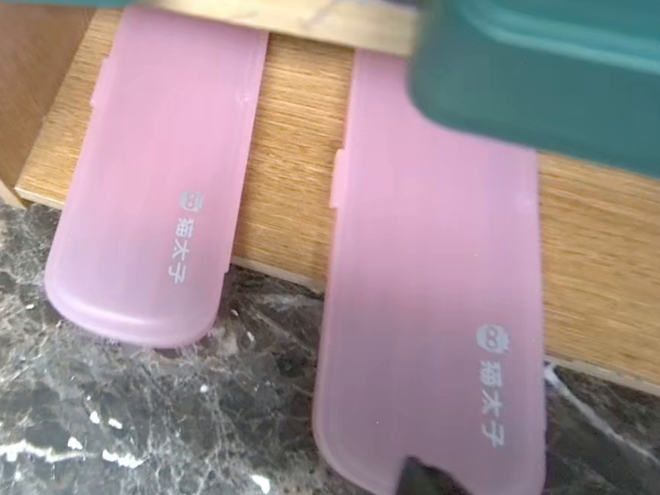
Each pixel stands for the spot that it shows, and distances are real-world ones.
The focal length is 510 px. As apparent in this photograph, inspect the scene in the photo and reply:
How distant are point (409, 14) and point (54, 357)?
209mm

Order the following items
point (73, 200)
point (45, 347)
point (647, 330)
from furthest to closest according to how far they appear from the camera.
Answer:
point (647, 330) → point (45, 347) → point (73, 200)

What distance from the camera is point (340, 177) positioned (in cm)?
23.1

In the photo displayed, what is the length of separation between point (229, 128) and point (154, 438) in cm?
13.1

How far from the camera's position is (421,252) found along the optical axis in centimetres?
22.5

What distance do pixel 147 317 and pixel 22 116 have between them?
0.354 ft

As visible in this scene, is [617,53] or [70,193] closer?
[617,53]

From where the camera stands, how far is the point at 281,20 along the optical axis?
87 millimetres

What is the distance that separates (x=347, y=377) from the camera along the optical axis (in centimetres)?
20.6

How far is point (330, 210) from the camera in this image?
0.800 feet

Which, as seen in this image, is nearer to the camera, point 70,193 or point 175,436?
point 70,193

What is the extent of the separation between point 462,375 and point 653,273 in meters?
0.095

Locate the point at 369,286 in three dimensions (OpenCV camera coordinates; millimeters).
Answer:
(12, 14, 217)

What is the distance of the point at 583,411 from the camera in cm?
25.6

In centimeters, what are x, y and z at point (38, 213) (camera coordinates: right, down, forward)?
(-15.0, -1.5, 23.5)

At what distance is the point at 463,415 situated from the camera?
209 mm

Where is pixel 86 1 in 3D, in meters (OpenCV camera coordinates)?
(-0.041, -0.040, 0.078)

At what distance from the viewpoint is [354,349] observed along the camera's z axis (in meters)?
0.209

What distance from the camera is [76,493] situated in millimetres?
205

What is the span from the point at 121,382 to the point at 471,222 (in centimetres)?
16.1

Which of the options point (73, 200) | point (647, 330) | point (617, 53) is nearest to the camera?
point (617, 53)

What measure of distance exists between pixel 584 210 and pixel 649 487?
0.329 feet

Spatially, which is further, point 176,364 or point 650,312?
point 650,312
